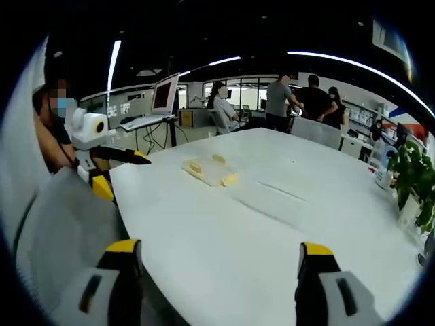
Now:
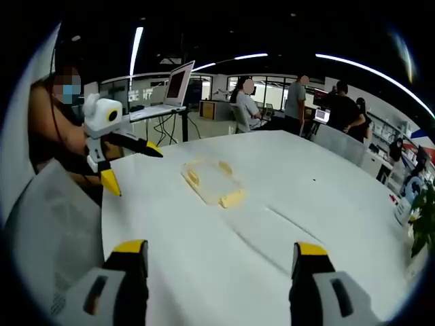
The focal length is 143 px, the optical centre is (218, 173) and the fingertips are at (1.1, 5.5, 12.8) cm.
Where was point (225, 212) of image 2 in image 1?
[226, 189]
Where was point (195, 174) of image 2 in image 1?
[197, 165]
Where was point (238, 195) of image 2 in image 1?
[234, 177]
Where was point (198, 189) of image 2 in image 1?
[201, 176]
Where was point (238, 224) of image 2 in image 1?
[238, 196]
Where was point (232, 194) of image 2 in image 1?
[230, 177]
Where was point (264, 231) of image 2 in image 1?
[261, 198]
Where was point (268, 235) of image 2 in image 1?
[265, 200]
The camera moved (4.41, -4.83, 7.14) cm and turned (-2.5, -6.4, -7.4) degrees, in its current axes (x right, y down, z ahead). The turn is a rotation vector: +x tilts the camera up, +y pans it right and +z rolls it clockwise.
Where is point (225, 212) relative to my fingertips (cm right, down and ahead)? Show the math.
Match in image 1: (226, 189)
Lens distortion: small
Corrected for the turn = (226, 189) rotated by (2.5, 6.4, 7.4) degrees = (240, 185)
Disparity in y = 185 - 212 = -27 px
Pixels from centre = 185 - 173 = 12 px
Depth = (focal length × move down - pixels from centre × move ahead) / disparity = (143 × (-4.83) - 12 × 7.14) / (-27) = (-690.69 - 85.68) / (-27) = -776.37 / (-27) = 28.8 cm
Right of the camera = (x - centre x) × depth / focal length = (225 - 218) × 28.8 / 143 = 1.4 cm
Down from the camera = (y - centre y) × depth / focal length = (212 - 173) × 28.8 / 143 = 7.9 cm
From the fingertips = (right, down, depth) - fingertips = (1.4, 7.9, 28.8) - (1.1, 5.5, 12.8) = (0.3, 2.4, 16.0) cm
Between the fingers? no
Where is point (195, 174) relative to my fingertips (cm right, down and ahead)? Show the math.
Match in image 1: (197, 165)
Lens distortion: small
Corrected for the turn = (197, 165) rotated by (2.5, 6.4, 7.4) degrees = (215, 157)
Disparity in x = 215 - 195 = 20 px
Pixels from centre = 215 - 218 = -3 px
Depth = (focal length × move right - pixels from centre × move ahead) / disparity = (143 × 4.41 - (-3) × 7.14) / 20 = (630.63 - (-21.42)) / 20 = 652.05 / 20 = 32.6 cm
Right of the camera = (x - centre x) × depth / focal length = (195 - 218) × 32.6 / 143 = -5.2 cm
Down from the camera = (y - centre y) × depth / focal length = (174 - 173) × 32.6 / 143 = 0.2 cm
From the fingertips = (right, down, depth) - fingertips = (-5.2, 0.2, 32.6) - (1.1, 5.5, 12.8) = (-6.3, -5.3, 19.8) cm
Between the fingers? no
